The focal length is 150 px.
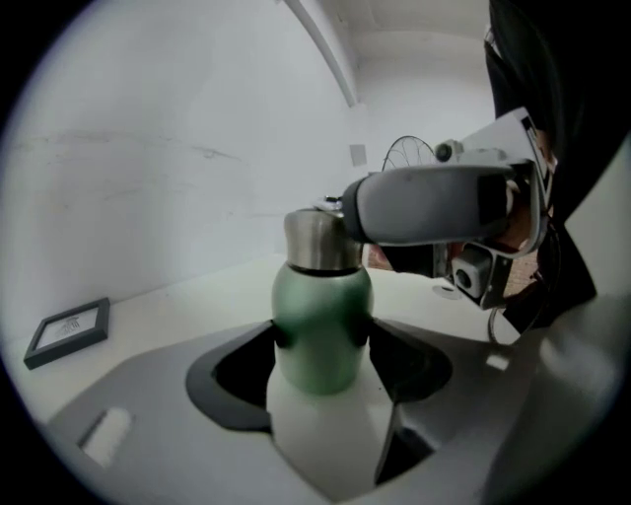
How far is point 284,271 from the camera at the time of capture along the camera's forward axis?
0.319ft

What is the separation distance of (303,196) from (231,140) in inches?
15.17

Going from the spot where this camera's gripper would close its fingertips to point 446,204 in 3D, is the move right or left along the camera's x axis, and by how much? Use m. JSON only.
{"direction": "right", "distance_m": 0.030}

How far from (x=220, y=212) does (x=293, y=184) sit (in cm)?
33.6

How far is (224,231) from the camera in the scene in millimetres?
343

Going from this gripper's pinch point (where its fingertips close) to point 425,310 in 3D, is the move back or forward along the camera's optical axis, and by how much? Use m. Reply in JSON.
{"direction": "forward", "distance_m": 0.092}

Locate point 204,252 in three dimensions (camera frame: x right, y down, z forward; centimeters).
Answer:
(-26.5, 0.2, 30.2)

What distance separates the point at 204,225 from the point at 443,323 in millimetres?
491

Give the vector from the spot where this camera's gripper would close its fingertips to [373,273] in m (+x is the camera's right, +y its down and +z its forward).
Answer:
(0.132, 0.003, 0.246)

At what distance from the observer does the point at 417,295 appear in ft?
0.820

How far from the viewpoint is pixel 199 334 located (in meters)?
0.139

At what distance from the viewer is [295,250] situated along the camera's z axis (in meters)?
0.091

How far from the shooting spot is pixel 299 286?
0.089m

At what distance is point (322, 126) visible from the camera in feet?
2.334

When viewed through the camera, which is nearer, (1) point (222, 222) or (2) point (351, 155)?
(1) point (222, 222)

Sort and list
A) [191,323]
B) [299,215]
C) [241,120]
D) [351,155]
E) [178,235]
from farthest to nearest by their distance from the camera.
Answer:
[351,155] → [241,120] → [178,235] → [191,323] → [299,215]

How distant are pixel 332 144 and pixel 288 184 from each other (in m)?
0.595

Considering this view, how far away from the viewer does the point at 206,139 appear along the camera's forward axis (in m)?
0.244

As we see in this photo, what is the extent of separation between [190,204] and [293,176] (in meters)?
0.408

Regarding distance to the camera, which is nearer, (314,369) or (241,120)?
(314,369)

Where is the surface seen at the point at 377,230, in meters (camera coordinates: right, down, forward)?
(0.020, -0.007, 0.046)

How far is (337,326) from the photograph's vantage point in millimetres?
87

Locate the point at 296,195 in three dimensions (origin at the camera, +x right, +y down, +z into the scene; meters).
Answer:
(-0.088, -0.234, 0.602)

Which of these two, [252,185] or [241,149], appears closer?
[241,149]

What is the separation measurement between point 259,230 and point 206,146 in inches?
10.84

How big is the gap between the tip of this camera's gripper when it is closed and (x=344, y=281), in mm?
42

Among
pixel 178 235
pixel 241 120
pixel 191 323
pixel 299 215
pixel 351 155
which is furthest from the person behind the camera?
pixel 351 155
